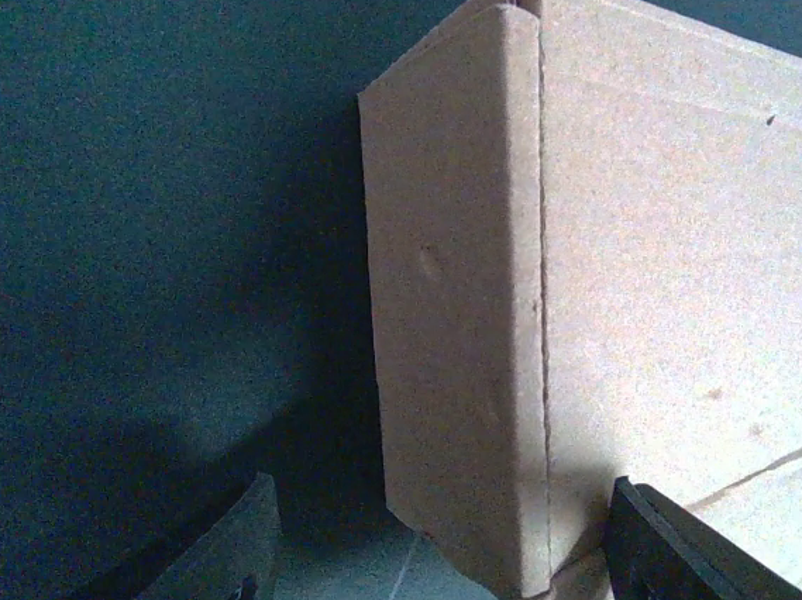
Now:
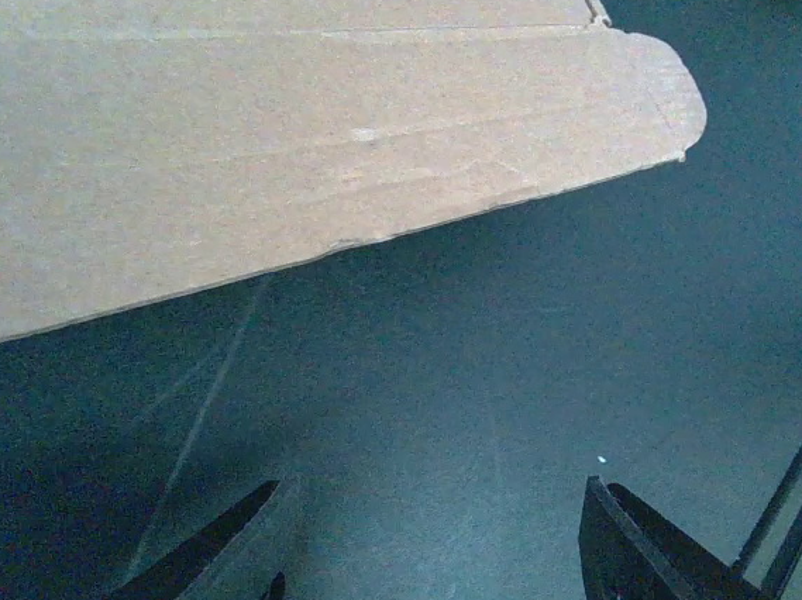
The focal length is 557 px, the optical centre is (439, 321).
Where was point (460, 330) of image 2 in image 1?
hidden
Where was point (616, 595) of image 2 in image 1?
on the gripper
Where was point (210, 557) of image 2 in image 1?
on the gripper
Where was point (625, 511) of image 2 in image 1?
on the gripper
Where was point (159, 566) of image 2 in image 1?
on the gripper
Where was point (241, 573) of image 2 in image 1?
on the gripper
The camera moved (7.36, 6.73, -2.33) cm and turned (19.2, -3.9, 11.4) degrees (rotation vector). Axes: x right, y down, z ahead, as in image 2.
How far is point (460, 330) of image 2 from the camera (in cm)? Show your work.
In image 1: hidden, so can't triangulate
Depth by eye ≈ 17.7 cm
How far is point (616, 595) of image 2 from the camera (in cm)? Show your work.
In image 1: it moves with the camera, so can't triangulate
Depth by eye ≈ 7.9 cm
